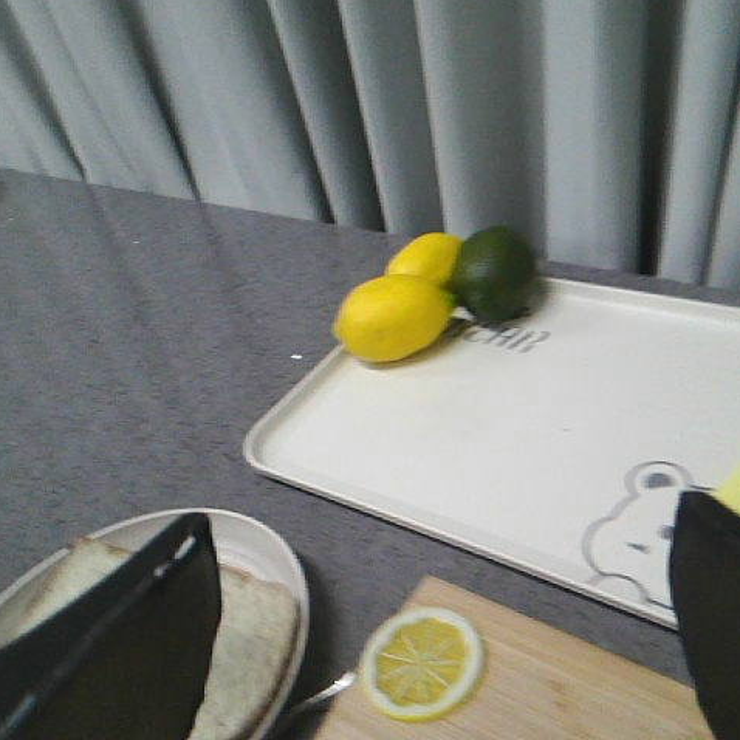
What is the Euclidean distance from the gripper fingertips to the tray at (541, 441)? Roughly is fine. approximately 15 in
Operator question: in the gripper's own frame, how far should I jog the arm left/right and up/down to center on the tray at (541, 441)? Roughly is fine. right 3 in, down 6 in
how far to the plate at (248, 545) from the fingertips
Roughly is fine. approximately 14 in
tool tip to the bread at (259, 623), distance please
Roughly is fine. approximately 11 in
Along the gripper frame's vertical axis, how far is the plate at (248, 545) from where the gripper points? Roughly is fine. down 8 in
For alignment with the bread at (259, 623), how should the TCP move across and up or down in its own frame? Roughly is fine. left 4 in, down 7 in
